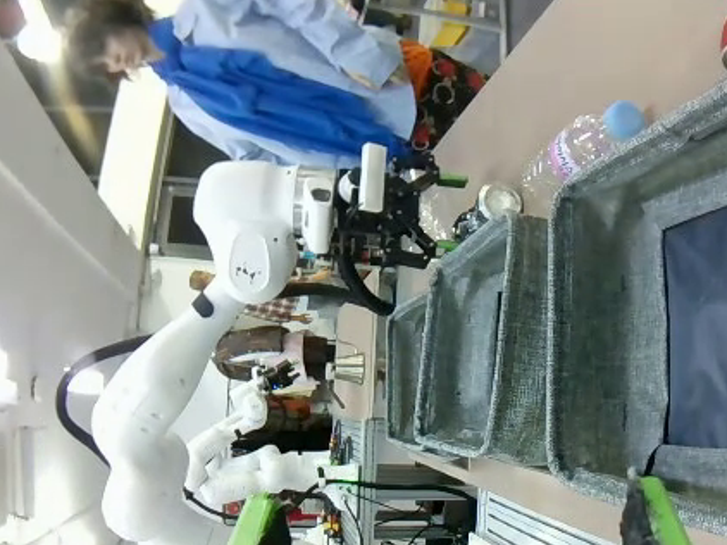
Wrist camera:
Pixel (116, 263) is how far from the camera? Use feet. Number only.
17.5
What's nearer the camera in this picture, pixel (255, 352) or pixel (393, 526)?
pixel (393, 526)
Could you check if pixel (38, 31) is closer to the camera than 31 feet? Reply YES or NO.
YES.
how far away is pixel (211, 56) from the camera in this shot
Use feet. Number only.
4.4
